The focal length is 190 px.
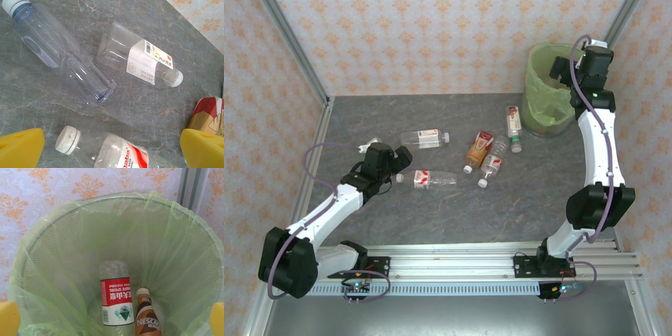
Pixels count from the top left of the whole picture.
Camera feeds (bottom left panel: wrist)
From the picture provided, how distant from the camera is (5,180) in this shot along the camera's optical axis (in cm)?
30.0

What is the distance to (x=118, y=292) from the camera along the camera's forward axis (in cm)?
38.7

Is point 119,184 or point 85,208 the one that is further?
point 119,184

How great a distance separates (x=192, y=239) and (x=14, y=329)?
0.865 ft

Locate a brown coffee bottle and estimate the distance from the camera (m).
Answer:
[146,321], 0.401 m

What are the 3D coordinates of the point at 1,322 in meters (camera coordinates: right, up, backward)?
(-0.046, -0.030, -0.083)

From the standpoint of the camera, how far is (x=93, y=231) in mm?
362

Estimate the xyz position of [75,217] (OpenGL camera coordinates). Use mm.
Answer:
(-63, 59, -327)

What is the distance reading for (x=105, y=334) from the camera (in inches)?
15.60

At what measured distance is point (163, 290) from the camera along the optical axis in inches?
16.97

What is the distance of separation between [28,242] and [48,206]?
11.3cm

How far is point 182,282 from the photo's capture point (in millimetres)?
342

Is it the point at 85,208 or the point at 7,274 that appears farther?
the point at 7,274

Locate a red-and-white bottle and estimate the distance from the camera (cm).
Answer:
[116, 302], 38.2 cm

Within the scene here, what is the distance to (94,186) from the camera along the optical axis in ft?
1.140

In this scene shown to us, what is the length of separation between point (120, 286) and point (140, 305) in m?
0.087

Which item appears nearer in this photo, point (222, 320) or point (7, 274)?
point (222, 320)

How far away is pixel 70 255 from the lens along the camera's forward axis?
1.172ft

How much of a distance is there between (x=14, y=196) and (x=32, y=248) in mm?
119
